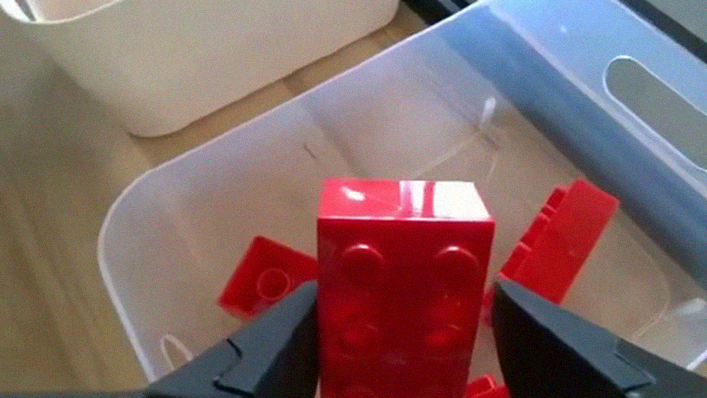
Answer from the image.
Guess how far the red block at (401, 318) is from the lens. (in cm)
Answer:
8.9
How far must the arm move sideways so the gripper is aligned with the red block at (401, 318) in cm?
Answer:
0.4 to the left
